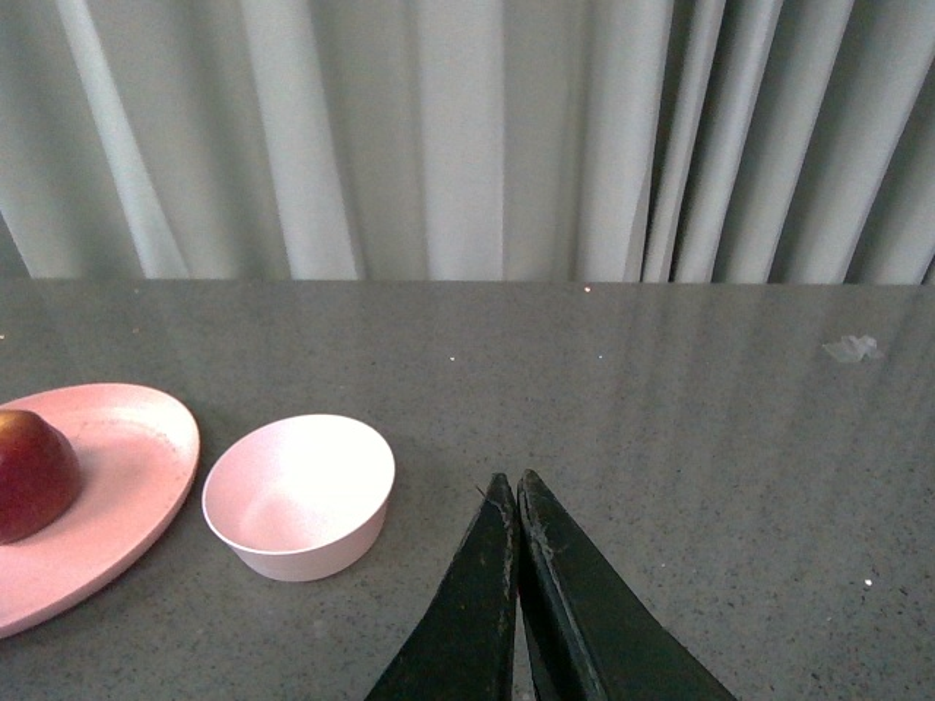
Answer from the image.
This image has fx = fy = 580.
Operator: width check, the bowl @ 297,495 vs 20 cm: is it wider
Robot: No
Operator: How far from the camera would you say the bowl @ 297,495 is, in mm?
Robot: Looks like 412 mm.
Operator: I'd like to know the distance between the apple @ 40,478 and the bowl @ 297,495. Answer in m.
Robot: 0.163 m
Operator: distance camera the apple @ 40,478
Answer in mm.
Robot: 375 mm or so.
